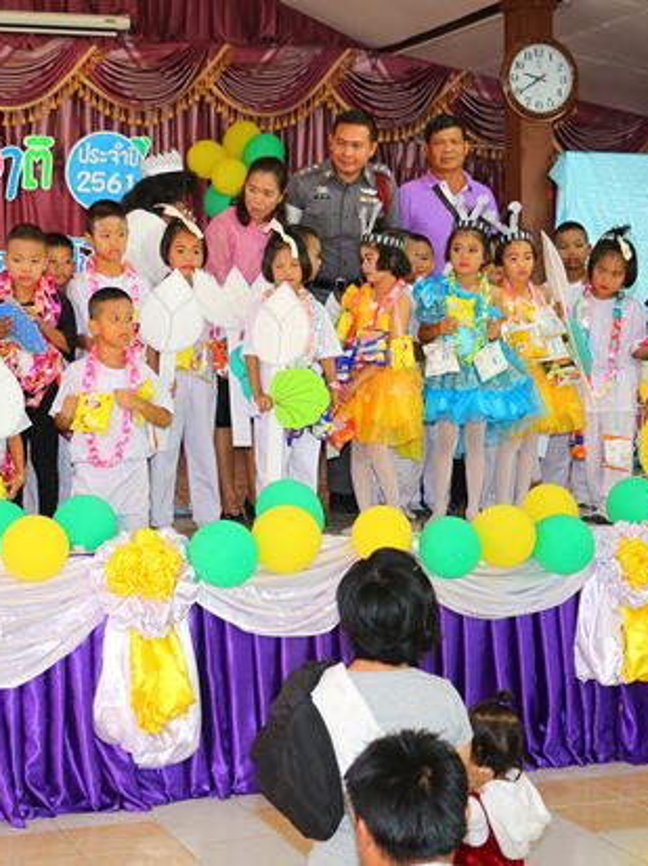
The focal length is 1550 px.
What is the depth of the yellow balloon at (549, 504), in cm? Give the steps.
Edges: (520, 506), (574, 499)
Physical size ≈ 15.6 cm
Size in pixels = √((574 - 520)² + (506 - 499)²) = 54 px
Distance from the camera = focal length · physical size / size in pixels = 1550 · 15.6 / 54 = 447.8 cm
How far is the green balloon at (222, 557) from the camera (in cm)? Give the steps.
Edges: (187, 553), (258, 553)
Physical size ≈ 17.9 cm
Size in pixels = 258 - 187 = 71 px
Distance from the camera = focal length · physical size / size in pixels = 1550 · 17.9 / 71 = 390.8 cm
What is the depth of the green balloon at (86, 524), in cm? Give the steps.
Edges: (70, 496), (99, 547)
Physical size ≈ 15.2 cm
Size in pixels = √((99 - 70)² + (547 - 496)²) = 59 px
Distance from the camera = focal length · physical size / size in pixels = 1550 · 15.2 / 59 = 399.3 cm
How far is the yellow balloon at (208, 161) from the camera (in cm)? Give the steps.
Edges: (217, 141), (194, 172)
Physical size ≈ 22.8 cm
Size in pixels = √((217 - 194)² + (172 - 141)²) = 39 px
Distance from the camera = focal length · physical size / size in pixels = 1550 · 22.8 / 39 = 906.2 cm
